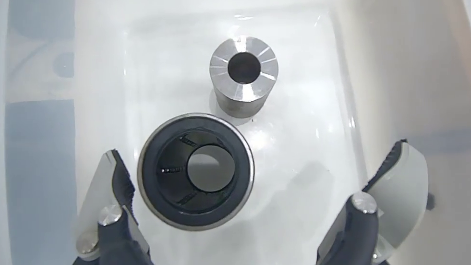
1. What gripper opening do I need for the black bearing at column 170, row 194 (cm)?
roughly 5.0 centimeters
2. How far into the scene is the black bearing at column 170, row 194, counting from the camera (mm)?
roughly 105 millimeters
